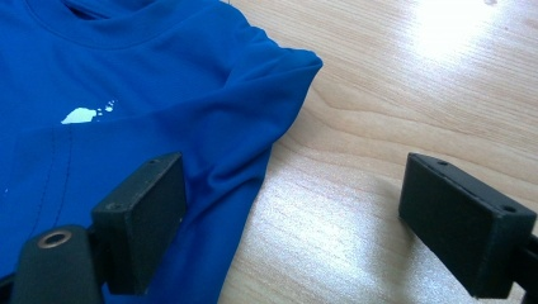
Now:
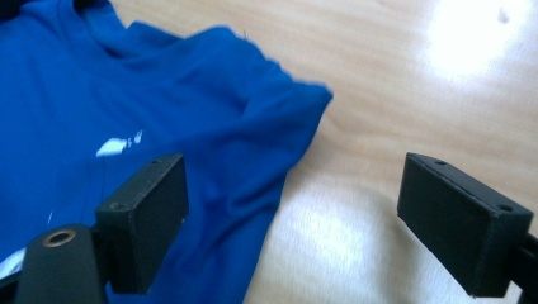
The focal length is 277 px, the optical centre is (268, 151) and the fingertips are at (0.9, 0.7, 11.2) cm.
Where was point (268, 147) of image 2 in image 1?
[251, 119]
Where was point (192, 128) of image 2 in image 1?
[169, 99]
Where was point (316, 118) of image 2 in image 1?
[303, 89]
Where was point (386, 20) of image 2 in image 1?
out of view
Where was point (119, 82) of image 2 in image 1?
[87, 48]
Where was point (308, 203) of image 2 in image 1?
[293, 179]
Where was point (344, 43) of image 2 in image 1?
[332, 17]
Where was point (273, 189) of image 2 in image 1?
[256, 163]
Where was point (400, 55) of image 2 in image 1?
[389, 32]
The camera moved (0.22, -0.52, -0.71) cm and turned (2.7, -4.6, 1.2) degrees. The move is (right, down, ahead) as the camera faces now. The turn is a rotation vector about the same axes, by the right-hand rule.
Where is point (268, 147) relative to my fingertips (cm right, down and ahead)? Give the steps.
Same point in image 1: (251, 119)
Lens distortion: small
With the camera's turn undone = (251, 119) rotated by (-2.7, 4.6, -1.2) degrees = (273, 132)
Parallax in y = 132 - 147 = -15 px
Pixels from centre = 132 - 151 = -19 px
Depth = (focal length × move down - pixels from centre × move ahead) / parallax = (277 × (-0.52) - (-19) × (-0.71)) / (-15) = (-144.04 - 13.49) / (-15) = -157.53 / (-15) = 10.5 cm
Right of the camera = (x - centre x) × depth / focal length = (268 - 268) × 10.5 / 277 = 0.0 cm
Down from the camera = (y - centre y) × depth / focal length = (147 - 151) × 10.5 / 277 = -0.2 cm
Offset = (right, down, depth) - fingertips = (0.0, -0.2, 10.5) - (0.9, 0.7, 11.2) = (-0.9, -0.9, -0.7) cm
Is that point where the fingertips would close? yes
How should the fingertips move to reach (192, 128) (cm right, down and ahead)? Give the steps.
Same point in image 1: (169, 99)
Lens distortion: small
With the camera's turn undone = (169, 99) rotated by (-2.7, 4.6, -1.2) degrees = (193, 115)
Parallax in y = 115 - 128 = -13 px
Pixels from centre = 115 - 151 = -36 px
Depth = (focal length × move down - pixels from centre × move ahead) / parallax = (277 × (-0.52) - (-36) × (-0.71)) / (-13) = (-144.04 - 25.56) / (-13) = -169.6 / (-13) = 13.0 cm
Right of the camera = (x - centre x) × depth / focal length = (192 - 268) × 13.0 / 277 = -3.6 cm
Down from the camera = (y - centre y) × depth / focal length = (128 - 151) × 13.0 / 277 = -1.1 cm
Offset = (right, down, depth) - fingertips = (-3.6, -1.1, 13.0) - (0.9, 0.7, 11.2) = (-4.5, -1.8, 1.8) cm
Is that point where the fingertips would close? no
